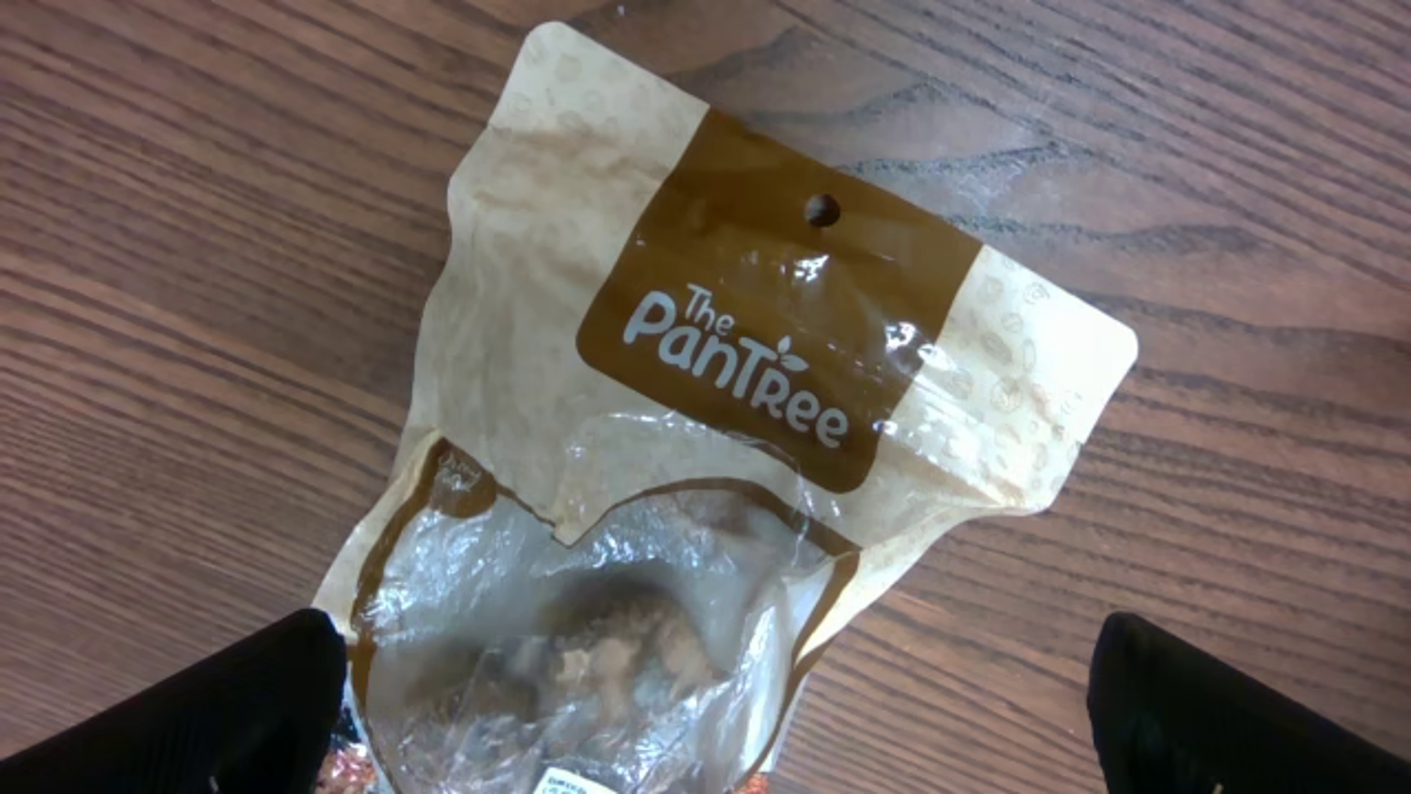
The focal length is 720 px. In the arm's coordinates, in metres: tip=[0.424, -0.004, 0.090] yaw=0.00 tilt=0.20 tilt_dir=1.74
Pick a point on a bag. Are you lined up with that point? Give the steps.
Bag: pixel (752, 378)
Spot straight below the gripper: (715, 472)
Offset right in the image ~ 0.008 m
Offset up in the image ~ 0.022 m
Image right, in the arm's axes = (cos(yaw), sin(yaw)) = (cos(0.00), sin(0.00)) = (1.000, 0.000)
Image up, in the arm's axes = (-sin(yaw), cos(yaw)) = (0.000, 1.000)
Move = offset right * image right + offset up * image up = 0.008 * (1.000, 0.000) + 0.022 * (0.000, 1.000) = (0.008, 0.022) m
Goal = tip + move = (0.424, -0.004) + (0.008, 0.022) = (0.432, 0.018) m
Length of the move = sqrt(0.008**2 + 0.022**2) = 0.023 m
Lined up (within 0.02 m)? 0.023 >= 0.02, so no
